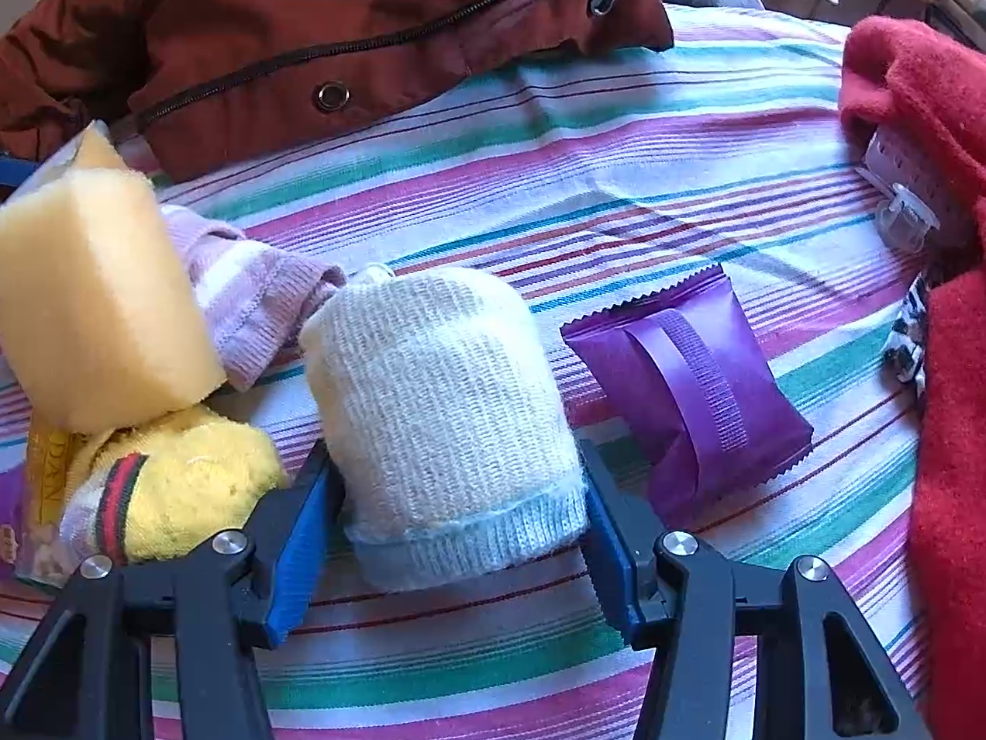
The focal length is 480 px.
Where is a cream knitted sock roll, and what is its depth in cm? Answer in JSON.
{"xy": [447, 437], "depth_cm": 9.0}
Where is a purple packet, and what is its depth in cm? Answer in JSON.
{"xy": [676, 360], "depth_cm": 10.3}
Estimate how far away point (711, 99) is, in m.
0.182
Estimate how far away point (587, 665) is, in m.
0.094
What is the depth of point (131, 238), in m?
0.095
